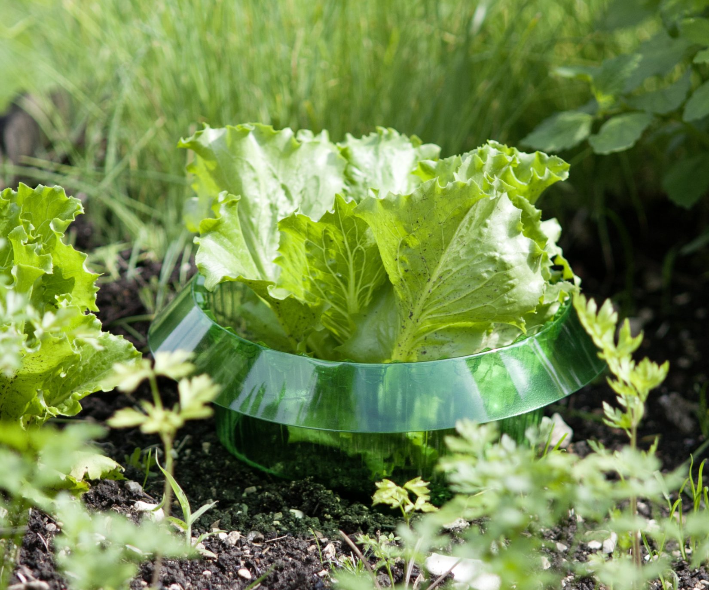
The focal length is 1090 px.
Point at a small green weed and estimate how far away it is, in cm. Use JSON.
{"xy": [166, 418], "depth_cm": 43.8}
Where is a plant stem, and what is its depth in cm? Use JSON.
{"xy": [634, 506], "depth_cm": 46.4}
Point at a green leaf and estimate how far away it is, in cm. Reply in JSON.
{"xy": [443, 257], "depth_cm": 53.5}
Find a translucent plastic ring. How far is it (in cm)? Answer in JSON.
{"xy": [364, 385], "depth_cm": 53.7}
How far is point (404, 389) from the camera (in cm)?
53.6
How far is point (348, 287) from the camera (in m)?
0.572
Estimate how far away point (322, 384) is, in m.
0.540
